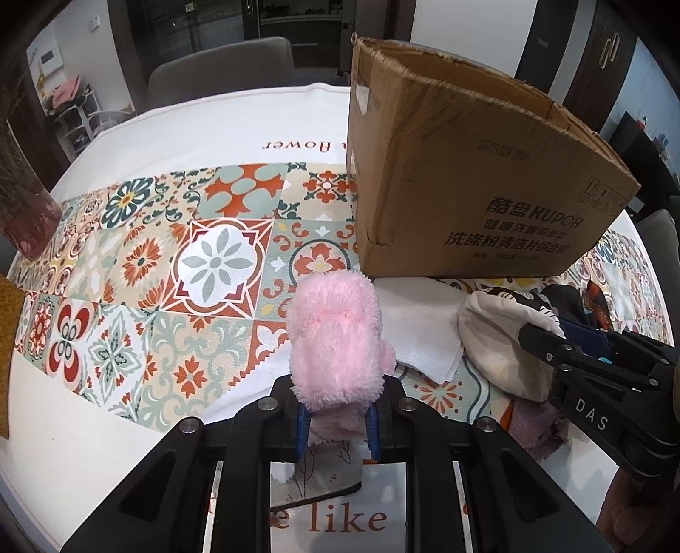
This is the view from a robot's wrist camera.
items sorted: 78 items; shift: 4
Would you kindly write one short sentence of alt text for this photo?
A black gripper holds a fuzzy pink item over a table with a patterned cloth and a cardboard box.
Find the distance between pixel column 266, row 451 and the camera. Measure in centimeters. Leave out the unit.
6.2
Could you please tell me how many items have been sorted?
78 items
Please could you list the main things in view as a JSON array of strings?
["cardboard box", "fuzzy pink item", "patterned tablecloth", "black grippers", "assorted fabric items", "chair", "vase"]
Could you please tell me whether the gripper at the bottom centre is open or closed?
Closed on a fuzzy item
Can you see whether pixel column 276, row 448 or pixel column 211, row 260 is farther from the camera?
pixel column 211, row 260
Work out how far the patterned tablecloth at column 170, row 264 is from the camera's viewpoint. Measure in centimeters. Leave out the unit.
20.7
Pick the farther one: pixel column 373, row 258 or pixel column 474, row 183.
pixel column 373, row 258
